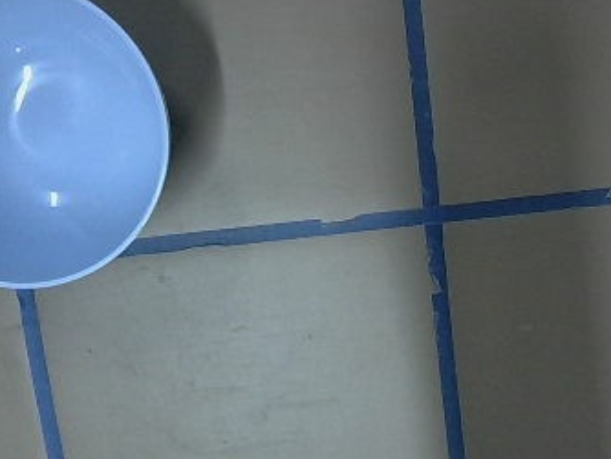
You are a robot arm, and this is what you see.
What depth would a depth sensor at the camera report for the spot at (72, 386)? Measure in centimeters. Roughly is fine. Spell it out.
fifty-one centimetres
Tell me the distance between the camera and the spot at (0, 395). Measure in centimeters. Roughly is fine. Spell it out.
fifty-one centimetres
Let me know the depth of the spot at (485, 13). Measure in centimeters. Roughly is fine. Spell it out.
forty-five centimetres
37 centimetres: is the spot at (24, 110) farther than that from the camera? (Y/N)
Y
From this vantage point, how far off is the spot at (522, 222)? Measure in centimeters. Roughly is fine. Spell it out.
forty-seven centimetres
